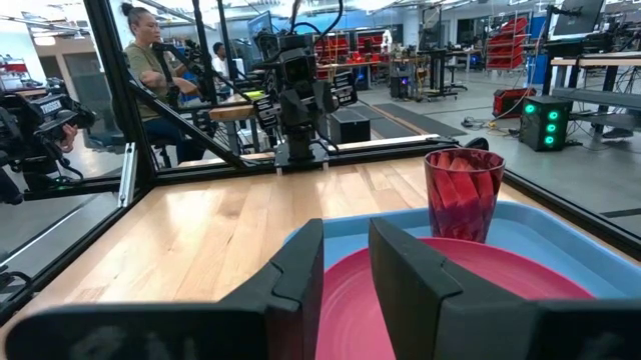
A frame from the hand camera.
Measured from the camera, the spot at (428, 231) is 43.9 centimetres away.
Seen from the camera, the spot at (41, 304) lies at a depth of 37.7 centimetres.
From the lens, the spot at (68, 263) is about 45.9 centimetres away.
In this image, the depth of the spot at (310, 143) is roughly 76.7 centimetres.
From the camera's viewpoint, the farther of the spot at (603, 169) and the spot at (560, 106) is the spot at (560, 106).
From the lens, the spot at (369, 21) is about 521.9 centimetres away.
